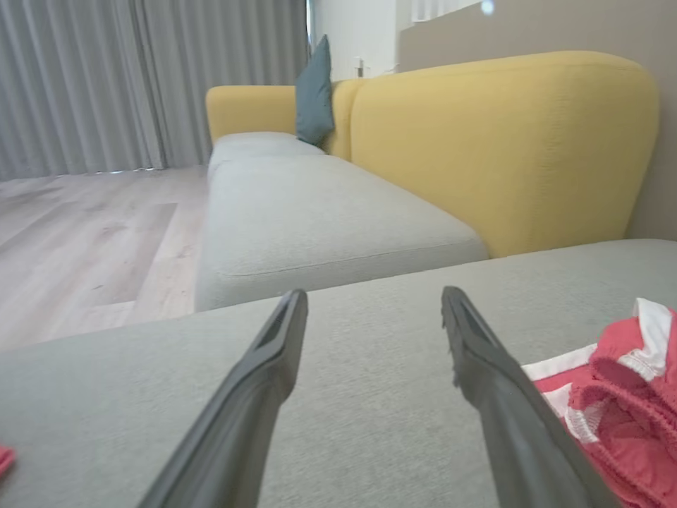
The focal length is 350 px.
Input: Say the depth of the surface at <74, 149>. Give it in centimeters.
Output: 320.8
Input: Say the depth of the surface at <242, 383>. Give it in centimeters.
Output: 7.0
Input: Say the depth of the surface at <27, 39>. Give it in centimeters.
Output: 286.0
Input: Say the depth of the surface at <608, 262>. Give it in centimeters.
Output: 45.3
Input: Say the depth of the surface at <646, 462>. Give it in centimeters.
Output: 17.0
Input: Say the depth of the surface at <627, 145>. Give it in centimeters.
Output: 60.7
